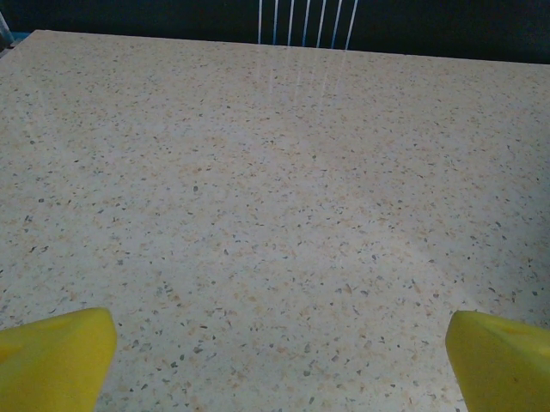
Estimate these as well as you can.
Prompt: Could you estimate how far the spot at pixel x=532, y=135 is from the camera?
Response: 30.8 cm

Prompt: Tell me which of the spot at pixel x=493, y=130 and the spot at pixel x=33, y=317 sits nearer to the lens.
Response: the spot at pixel x=33, y=317

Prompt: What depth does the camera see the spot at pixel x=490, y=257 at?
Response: 21.0 cm

